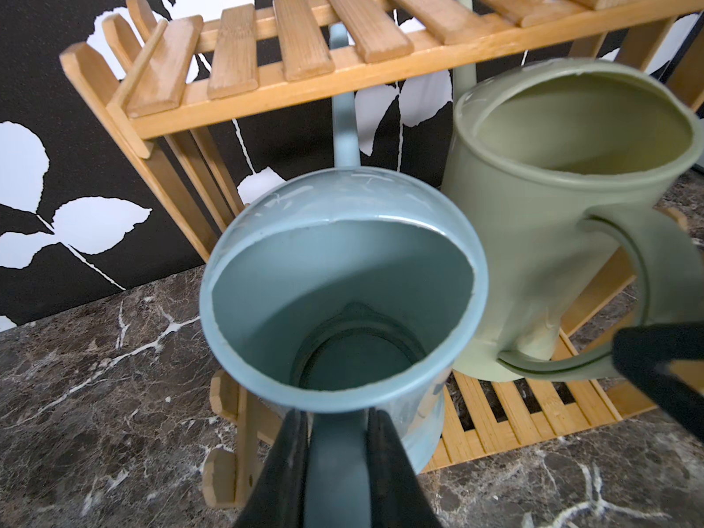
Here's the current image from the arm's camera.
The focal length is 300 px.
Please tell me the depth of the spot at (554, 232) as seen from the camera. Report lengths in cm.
Approximately 14.8 cm

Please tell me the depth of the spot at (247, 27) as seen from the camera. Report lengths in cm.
Approximately 13.9 cm

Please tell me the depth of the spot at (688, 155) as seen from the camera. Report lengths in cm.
Approximately 12.8 cm

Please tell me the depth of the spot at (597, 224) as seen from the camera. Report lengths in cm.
Approximately 13.6 cm

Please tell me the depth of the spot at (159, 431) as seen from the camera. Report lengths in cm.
Approximately 30.3 cm

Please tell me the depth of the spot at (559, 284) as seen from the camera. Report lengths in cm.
Approximately 17.5 cm

